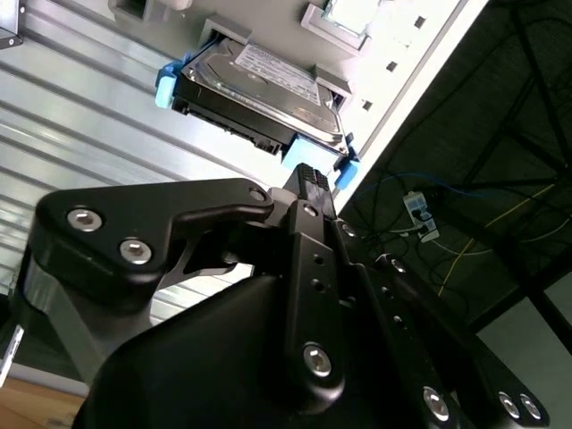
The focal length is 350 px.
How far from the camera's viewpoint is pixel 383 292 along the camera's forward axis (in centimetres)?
9.5

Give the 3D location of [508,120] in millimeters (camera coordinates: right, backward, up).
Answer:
(738, -1151, 305)

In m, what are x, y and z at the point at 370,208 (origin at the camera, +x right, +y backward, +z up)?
(0.336, -1.389, 0.016)

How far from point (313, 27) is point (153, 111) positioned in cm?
17.3

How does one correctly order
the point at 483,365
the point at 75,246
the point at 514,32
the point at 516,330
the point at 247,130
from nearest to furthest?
the point at 75,246 → the point at 483,365 → the point at 247,130 → the point at 514,32 → the point at 516,330

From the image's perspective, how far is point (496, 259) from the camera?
1.492 m

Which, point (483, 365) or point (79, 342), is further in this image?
point (483, 365)

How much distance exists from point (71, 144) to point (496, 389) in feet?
1.355

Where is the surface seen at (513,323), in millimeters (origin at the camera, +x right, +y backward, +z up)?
(1035, -1582, -503)

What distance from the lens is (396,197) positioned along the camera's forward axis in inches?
53.22

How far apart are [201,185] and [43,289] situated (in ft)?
0.154

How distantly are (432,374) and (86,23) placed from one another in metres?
0.368

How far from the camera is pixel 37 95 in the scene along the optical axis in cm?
34.1

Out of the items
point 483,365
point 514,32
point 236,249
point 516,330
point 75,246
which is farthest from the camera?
point 516,330

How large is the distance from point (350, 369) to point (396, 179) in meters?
1.308

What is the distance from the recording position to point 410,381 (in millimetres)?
70

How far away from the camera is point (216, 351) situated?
0.215 ft

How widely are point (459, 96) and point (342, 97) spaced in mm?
1028

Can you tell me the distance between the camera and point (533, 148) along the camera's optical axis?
1.036 metres

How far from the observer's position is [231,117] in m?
0.189

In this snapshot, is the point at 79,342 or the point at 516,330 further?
the point at 516,330

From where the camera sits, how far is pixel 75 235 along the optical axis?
0.221 feet
